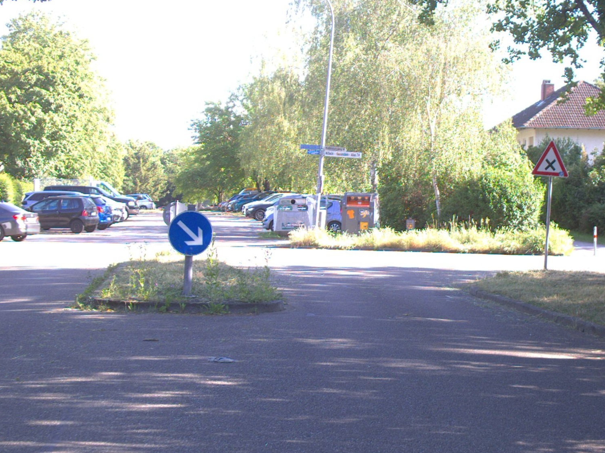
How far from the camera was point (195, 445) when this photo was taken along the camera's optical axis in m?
8.64

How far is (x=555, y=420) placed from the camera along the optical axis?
10.0 metres

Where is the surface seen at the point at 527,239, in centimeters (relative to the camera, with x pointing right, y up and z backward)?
(743, -42, -4579)

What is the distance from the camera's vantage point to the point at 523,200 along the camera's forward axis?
50220 millimetres

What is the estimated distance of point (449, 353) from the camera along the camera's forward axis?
14.0 metres

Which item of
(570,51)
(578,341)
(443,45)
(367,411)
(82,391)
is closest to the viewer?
(367,411)

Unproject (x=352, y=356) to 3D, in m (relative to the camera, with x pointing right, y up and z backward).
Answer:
(0.48, -1.24, -13.34)

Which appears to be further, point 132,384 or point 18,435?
point 132,384

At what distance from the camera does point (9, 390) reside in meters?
10.9

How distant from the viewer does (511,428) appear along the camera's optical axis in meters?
9.46

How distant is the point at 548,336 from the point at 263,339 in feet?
12.8

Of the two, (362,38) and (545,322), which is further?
(362,38)

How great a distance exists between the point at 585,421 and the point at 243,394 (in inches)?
103

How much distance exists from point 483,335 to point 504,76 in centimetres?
3645

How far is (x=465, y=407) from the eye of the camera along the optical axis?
408 inches

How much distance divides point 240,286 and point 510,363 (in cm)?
774

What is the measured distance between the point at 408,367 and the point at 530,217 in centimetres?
3845

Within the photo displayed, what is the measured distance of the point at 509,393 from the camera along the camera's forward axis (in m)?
11.4

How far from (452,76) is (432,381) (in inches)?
1525

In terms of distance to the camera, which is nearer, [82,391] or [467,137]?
[82,391]

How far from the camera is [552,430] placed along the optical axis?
31.3 feet

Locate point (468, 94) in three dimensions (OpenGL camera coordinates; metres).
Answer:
(6.27, 4.95, -52.10)

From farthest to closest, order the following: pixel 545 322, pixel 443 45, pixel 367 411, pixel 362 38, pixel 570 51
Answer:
pixel 362 38 → pixel 443 45 → pixel 570 51 → pixel 545 322 → pixel 367 411
